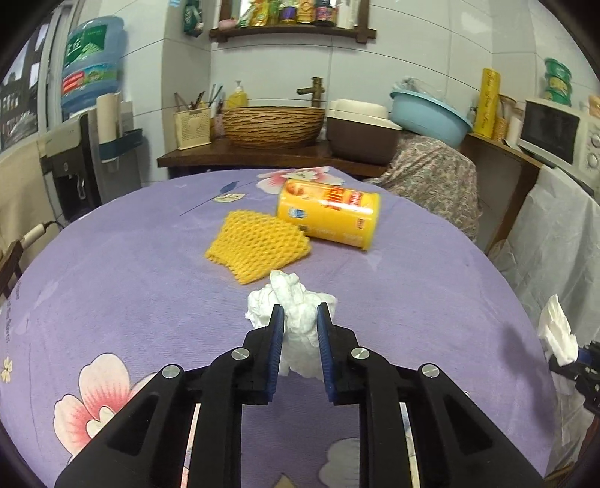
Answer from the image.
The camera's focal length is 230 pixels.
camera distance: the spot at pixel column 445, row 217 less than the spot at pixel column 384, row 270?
Nope

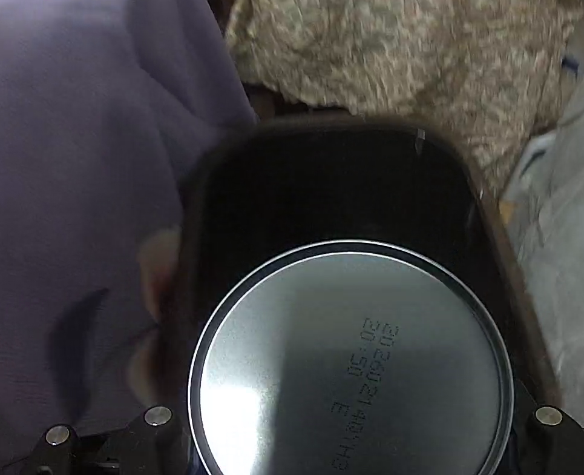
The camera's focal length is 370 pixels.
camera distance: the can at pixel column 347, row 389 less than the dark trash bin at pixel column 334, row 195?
Yep

